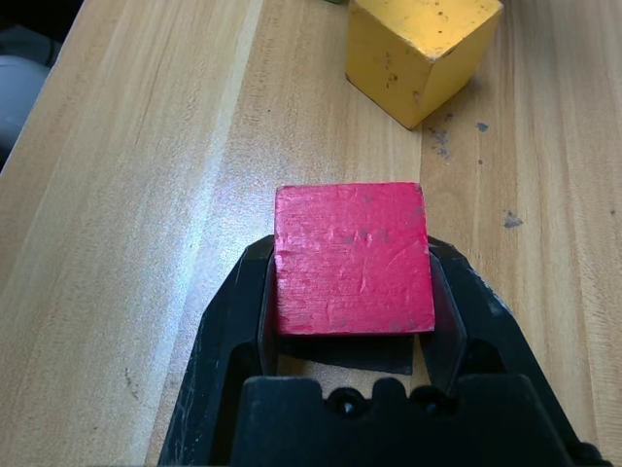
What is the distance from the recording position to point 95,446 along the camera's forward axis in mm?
121

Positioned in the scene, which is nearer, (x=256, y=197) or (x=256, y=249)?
(x=256, y=249)

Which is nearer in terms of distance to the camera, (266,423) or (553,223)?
(266,423)

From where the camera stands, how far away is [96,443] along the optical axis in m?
0.121

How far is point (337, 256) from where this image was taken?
0.107m

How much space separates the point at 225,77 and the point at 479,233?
13.0 centimetres

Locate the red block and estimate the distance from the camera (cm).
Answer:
(351, 258), 10.7 cm

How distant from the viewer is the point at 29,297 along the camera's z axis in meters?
0.140

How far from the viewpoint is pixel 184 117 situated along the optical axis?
16.8 cm

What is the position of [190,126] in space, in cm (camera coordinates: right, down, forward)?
(-5.0, -4.6, 16.6)

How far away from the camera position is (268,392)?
0.202 feet

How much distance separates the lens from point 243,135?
0.164 meters

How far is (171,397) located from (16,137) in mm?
317

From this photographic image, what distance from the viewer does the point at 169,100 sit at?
172 mm

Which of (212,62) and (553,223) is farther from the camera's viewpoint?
(212,62)

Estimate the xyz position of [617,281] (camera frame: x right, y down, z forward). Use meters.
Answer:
(0.113, 0.018, 0.137)

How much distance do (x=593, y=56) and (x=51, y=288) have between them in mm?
253

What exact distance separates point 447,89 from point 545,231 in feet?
0.226
